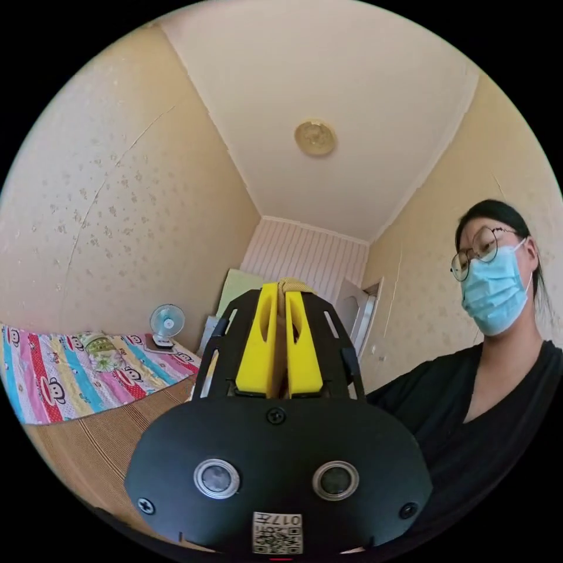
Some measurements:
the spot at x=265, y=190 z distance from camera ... 2.253m.
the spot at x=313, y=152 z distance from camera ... 1.343m.
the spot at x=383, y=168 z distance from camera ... 1.247m.
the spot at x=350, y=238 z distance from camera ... 2.725m.
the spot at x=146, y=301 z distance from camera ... 1.297m.
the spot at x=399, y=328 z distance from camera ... 1.020m.
